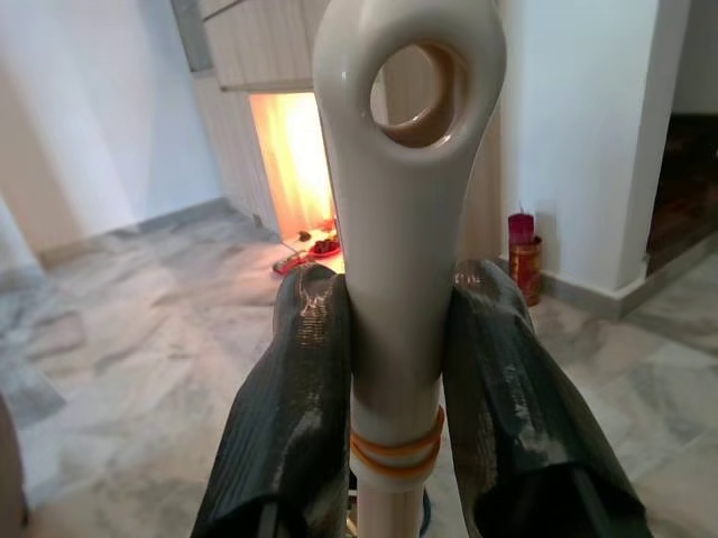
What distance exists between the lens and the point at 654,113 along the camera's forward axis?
1.027m

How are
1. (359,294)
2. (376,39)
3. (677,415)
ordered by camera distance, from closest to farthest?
(376,39) < (359,294) < (677,415)

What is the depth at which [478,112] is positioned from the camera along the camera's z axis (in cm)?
6.7

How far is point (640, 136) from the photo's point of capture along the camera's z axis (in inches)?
40.65

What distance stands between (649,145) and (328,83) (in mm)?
1225

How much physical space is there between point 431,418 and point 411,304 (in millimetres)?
34

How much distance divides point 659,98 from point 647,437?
2.415ft

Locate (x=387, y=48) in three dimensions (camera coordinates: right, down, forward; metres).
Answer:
(0.003, -0.029, 0.061)

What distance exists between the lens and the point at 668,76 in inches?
39.71

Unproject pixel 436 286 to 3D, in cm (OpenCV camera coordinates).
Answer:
(1.3, 0.3, 7.9)

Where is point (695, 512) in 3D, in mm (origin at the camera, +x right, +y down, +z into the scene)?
(603, 448, 830)

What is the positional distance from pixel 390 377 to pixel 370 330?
12mm

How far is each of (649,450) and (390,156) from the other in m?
1.093

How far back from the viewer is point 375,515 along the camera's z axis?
4.63 inches

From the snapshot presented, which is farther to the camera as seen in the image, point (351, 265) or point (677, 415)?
point (677, 415)

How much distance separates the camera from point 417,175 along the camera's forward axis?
6.6 cm

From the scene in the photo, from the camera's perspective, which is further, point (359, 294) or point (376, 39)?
point (359, 294)

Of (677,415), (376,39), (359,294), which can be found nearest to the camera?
(376,39)

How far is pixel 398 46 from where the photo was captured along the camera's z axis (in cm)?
6.1

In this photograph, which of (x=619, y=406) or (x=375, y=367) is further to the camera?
(x=619, y=406)

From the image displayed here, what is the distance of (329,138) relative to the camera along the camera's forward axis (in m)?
0.068

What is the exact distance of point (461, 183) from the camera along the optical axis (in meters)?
0.071

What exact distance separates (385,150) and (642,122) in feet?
3.872
